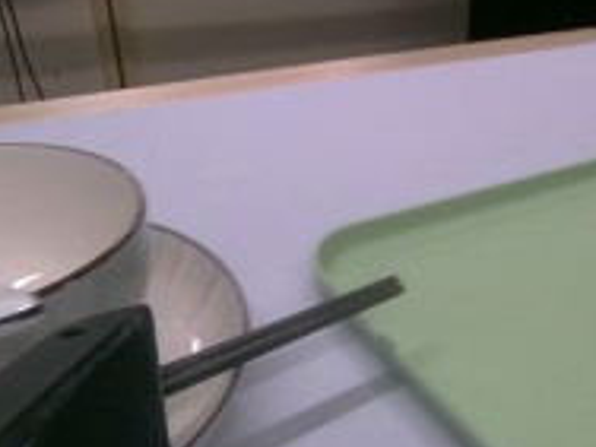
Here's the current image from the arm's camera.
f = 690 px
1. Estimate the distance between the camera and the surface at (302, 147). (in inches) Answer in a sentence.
Seen from the camera, the surface at (302, 147) lies at a depth of 17.2in.
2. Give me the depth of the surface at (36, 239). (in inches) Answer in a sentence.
The z-distance from the camera to the surface at (36, 239) is 10.0in.
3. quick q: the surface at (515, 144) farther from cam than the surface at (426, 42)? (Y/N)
N.
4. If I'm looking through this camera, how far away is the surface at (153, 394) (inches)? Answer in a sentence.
The z-distance from the camera to the surface at (153, 394) is 3.6in.
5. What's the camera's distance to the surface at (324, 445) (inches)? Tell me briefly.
The surface at (324, 445) is at a depth of 8.9in.
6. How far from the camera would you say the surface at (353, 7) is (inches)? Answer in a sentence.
Relative to the camera, the surface at (353, 7) sits at a depth of 72.8in.
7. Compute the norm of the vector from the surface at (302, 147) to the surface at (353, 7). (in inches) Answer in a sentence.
Measured in 3D, the distance from the surface at (302, 147) to the surface at (353, 7) is 59.5in.
